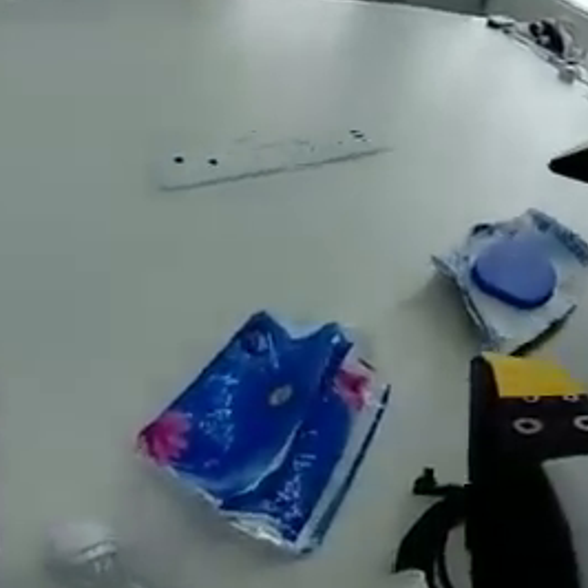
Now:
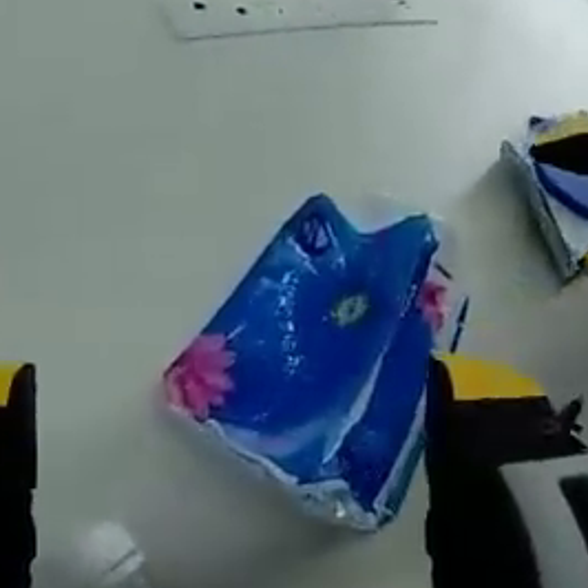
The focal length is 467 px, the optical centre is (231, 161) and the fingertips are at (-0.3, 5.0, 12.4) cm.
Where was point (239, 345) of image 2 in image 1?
[194, 418]
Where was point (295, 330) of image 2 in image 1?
[234, 409]
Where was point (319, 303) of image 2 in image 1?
[256, 391]
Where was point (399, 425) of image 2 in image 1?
[317, 478]
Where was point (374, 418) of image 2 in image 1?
[294, 473]
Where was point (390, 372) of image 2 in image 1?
[309, 440]
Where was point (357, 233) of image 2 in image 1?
[290, 339]
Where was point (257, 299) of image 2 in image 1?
[207, 388]
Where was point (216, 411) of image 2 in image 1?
[173, 462]
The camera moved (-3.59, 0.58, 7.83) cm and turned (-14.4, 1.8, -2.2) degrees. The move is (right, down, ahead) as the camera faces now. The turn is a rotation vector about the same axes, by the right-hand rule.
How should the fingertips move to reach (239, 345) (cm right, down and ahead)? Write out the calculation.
Match in image 1: (194, 418)
Lens distortion: too large to triangulate
Estimated depth ≈ 17.6 cm
Right of the camera ≈ 0.3 cm
Down from the camera ≈ 7.4 cm
Offset = (right, down, depth) - fingertips = (0.3, 7.4, 17.6) - (-0.3, 5.0, 12.4) = (0.6, 2.4, 5.2) cm
Between the fingers? no
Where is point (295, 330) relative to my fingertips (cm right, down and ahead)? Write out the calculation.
Match in image 1: (234, 409)
Lens distortion: large, but it mostly cancels out here
Corrected for the turn = (234, 409) rotated by (14.4, -1.8, 2.2) degrees = (213, 274)
Shift in x = 213 - 295 = -82 px
Pixels from centre = 213 - 231 = -18 px
Depth = (focal length * move right - pixels from centre * move ahead) / shift = (467 * (-3.59) - (-18) * 7.83) / (-82) = (-1676.53 - (-140.94)) / (-82) = -1535.59 / (-82) = 18.7 cm
Right of the camera ≈ 2.7 cm
Down from the camera ≈ 7.2 cm
Offset = (right, down, depth) - fingertips = (2.7, 7.2, 18.7) - (-0.3, 5.0, 12.4) = (3.0, 2.2, 6.3) cm
Between the fingers? no
